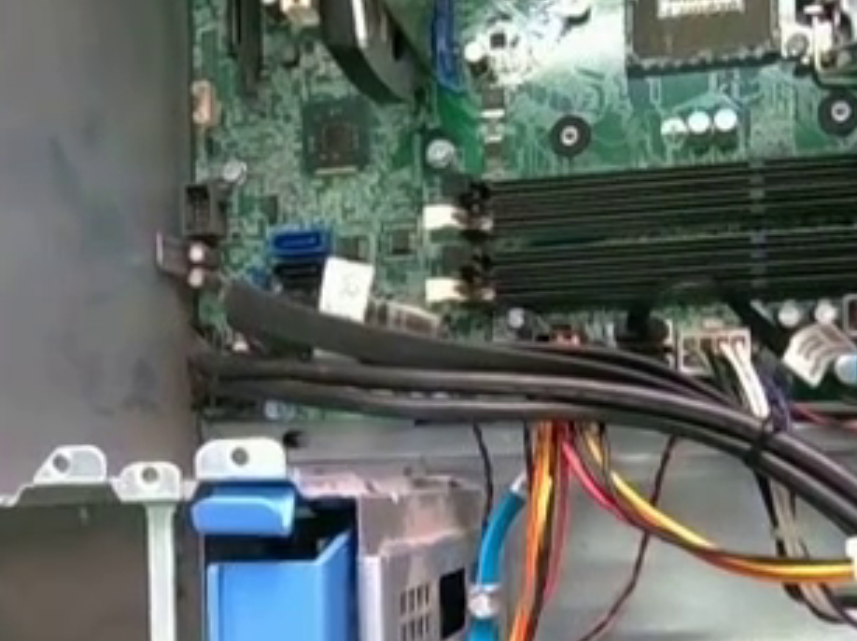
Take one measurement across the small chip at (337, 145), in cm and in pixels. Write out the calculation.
Actual size ≈ 2.2 cm
Edges: (337, 102), (337, 172)
Size in pixels = 172 - 102 = 70 px
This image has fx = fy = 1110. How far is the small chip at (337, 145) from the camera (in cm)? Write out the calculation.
Depth = focal length * actual size / size in pixels = 1110 * 2.2 / 70 = 34.9 cm
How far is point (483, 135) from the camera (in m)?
0.33
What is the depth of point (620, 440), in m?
0.34
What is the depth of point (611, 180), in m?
0.32
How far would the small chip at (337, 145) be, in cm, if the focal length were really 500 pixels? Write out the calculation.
Depth = focal length * actual size / size in pixels = 500 * 2.2 / 70 = 15.7 cm
